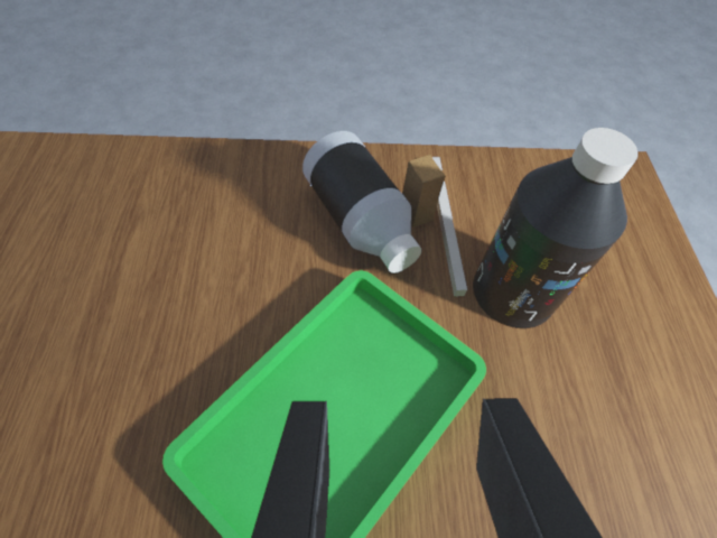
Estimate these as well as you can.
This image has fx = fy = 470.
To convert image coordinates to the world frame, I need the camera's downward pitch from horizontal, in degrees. 57
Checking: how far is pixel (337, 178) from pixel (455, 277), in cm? 12.5
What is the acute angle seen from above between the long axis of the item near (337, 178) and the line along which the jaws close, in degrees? 61
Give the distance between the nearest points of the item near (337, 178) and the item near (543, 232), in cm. 4.9
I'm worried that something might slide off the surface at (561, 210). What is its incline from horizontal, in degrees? 56
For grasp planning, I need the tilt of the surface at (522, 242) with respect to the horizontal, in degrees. 90
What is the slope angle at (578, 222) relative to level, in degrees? 56
